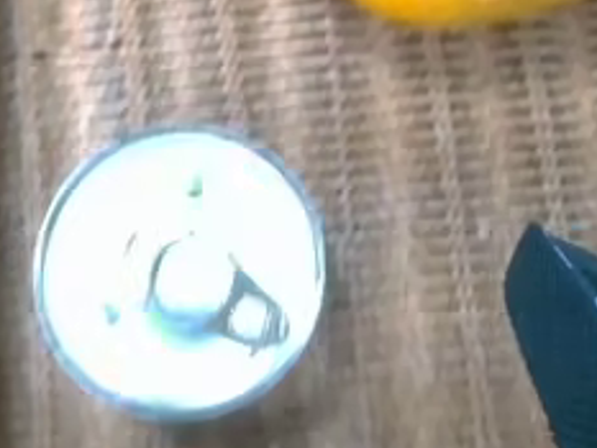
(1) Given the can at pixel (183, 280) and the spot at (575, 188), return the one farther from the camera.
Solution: the spot at (575, 188)
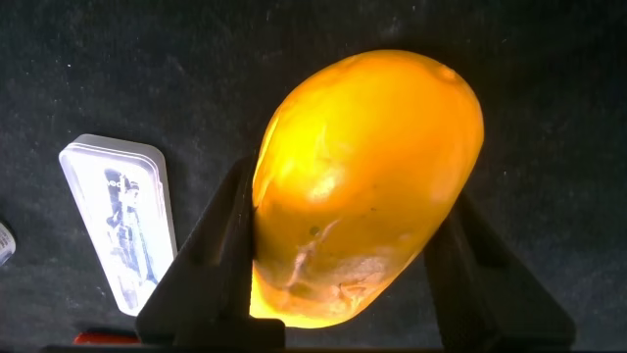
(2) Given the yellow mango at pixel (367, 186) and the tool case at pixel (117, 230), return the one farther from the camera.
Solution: the tool case
